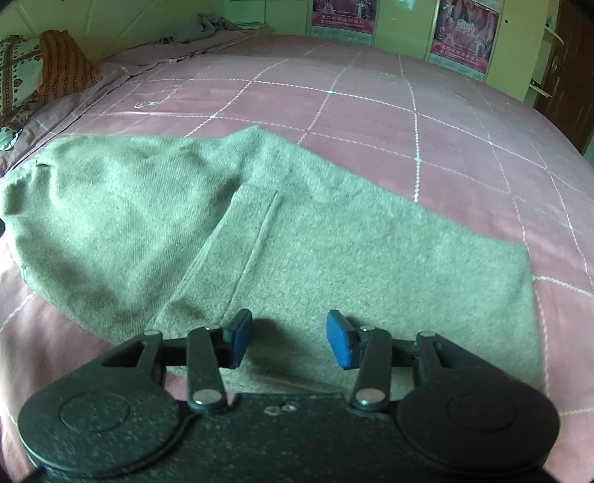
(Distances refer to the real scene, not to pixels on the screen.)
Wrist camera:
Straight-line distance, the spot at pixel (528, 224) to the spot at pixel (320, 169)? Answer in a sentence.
A string stretched from the spot at pixel (528, 224) to the spot at pixel (320, 169) would measure 27.4 cm.
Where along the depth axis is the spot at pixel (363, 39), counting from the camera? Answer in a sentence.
The range from the camera to the spot at pixel (363, 39) is 128.4 cm.
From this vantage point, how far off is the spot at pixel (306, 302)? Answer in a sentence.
The camera sees the spot at pixel (306, 302) at a depth of 17.8 cm.
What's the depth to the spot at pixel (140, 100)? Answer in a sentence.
Judging by eye, the spot at pixel (140, 100) is 44.3 cm from the camera.
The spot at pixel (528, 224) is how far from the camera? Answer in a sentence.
The z-distance from the camera to the spot at pixel (528, 224) is 25.5 cm.
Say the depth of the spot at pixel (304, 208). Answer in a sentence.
The distance between the lens and the spot at pixel (304, 208) is 23.0 cm.
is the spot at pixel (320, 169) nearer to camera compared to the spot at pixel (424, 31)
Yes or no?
Yes
